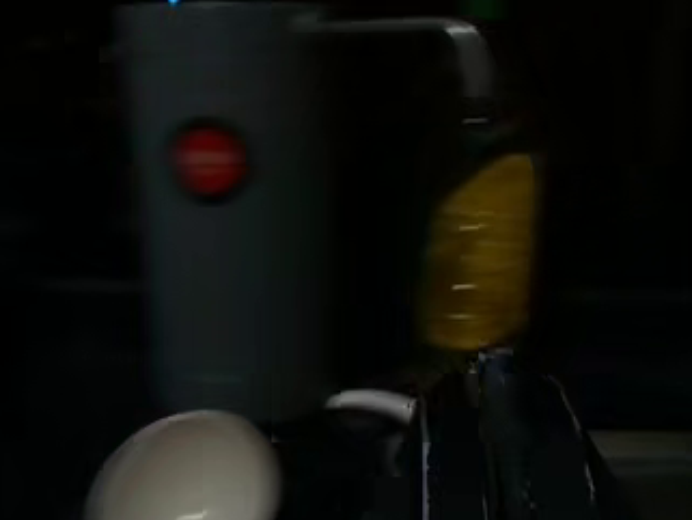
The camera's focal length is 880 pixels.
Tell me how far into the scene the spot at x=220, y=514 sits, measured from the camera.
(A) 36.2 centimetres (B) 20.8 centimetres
(A)

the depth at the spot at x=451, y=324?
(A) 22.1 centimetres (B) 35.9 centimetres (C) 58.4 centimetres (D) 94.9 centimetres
(C)

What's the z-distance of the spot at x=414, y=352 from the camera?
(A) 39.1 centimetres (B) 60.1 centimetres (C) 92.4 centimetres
(B)

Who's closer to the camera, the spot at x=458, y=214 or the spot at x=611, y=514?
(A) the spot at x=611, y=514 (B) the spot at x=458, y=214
(A)

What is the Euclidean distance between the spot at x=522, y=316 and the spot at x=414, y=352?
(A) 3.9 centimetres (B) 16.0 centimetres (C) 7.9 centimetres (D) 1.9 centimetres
(C)

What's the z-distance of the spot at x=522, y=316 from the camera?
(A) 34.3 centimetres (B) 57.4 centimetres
(B)

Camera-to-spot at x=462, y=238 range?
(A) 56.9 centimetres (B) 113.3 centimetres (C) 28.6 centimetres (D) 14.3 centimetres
(A)

